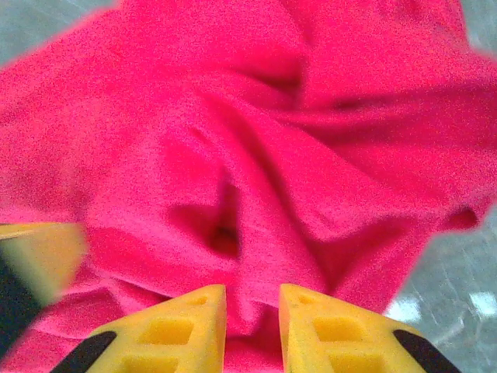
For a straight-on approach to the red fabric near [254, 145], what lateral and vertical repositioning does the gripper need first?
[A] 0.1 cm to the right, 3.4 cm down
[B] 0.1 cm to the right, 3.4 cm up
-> B
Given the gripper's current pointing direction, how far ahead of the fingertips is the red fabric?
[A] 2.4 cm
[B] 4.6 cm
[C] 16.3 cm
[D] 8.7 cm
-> B
